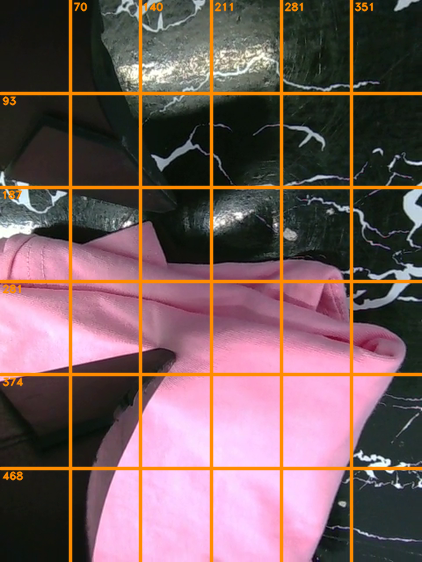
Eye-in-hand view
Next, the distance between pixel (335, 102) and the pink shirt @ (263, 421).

0.130 m

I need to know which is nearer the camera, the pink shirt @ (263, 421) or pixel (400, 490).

the pink shirt @ (263, 421)

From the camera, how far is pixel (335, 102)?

0.124 m

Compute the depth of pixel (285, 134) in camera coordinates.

0.131 m

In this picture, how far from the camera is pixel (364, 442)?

0.171 m

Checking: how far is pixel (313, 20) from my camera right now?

0.117 m

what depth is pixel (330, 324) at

0.132 m

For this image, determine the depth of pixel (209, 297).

0.139 m

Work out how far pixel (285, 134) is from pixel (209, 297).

0.070 m

